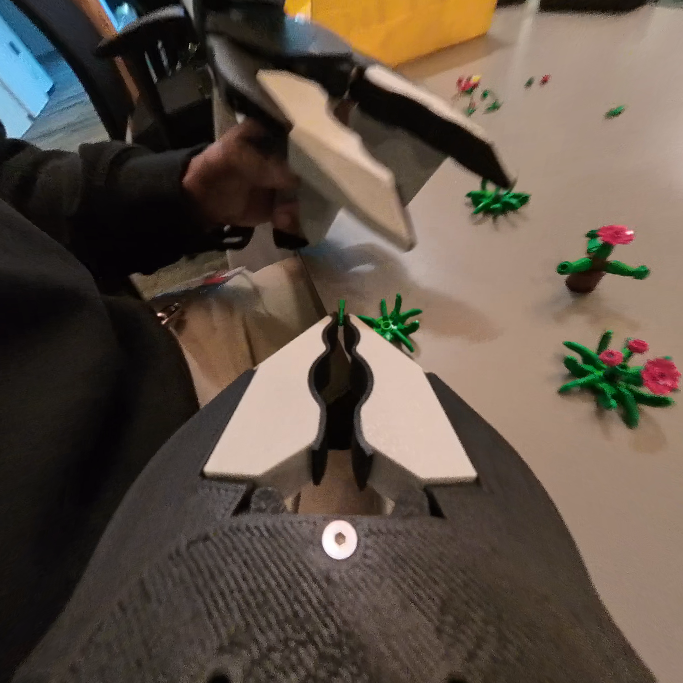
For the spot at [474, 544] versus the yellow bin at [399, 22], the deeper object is the yellow bin at [399, 22].
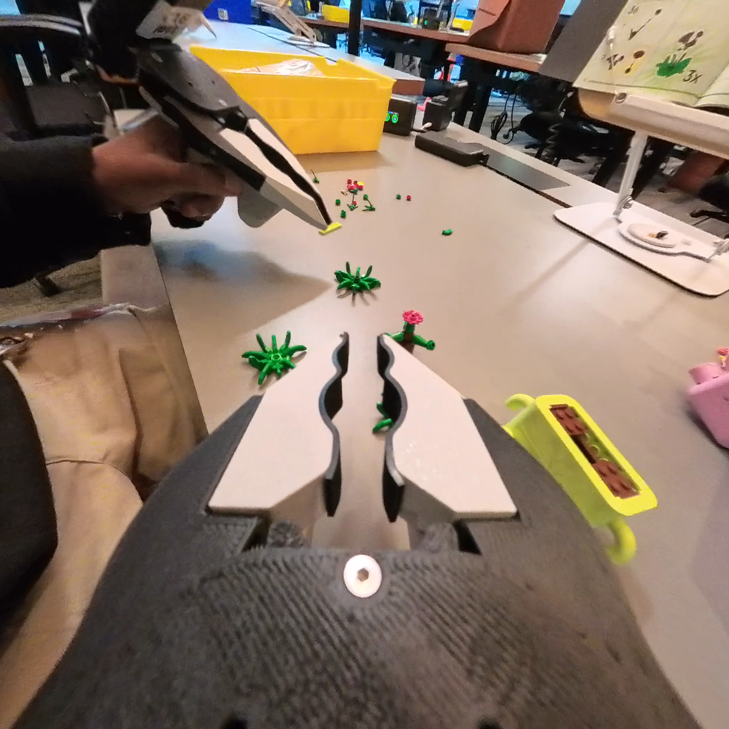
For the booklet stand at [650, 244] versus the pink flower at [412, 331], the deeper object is the booklet stand.
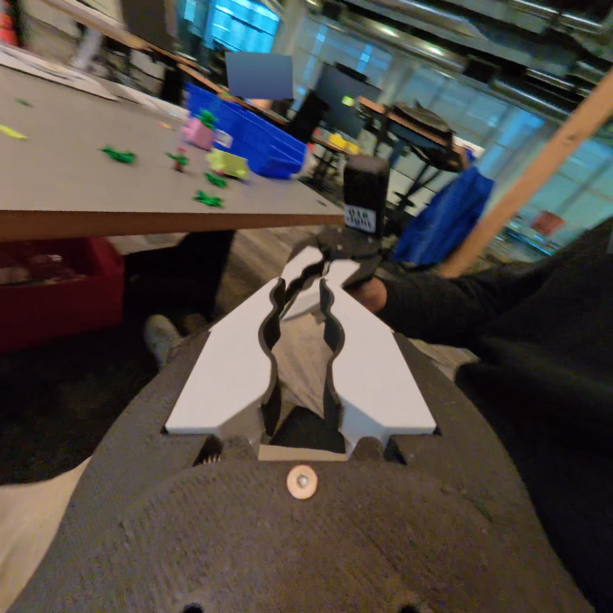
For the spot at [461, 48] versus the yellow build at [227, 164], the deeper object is the spot at [461, 48].
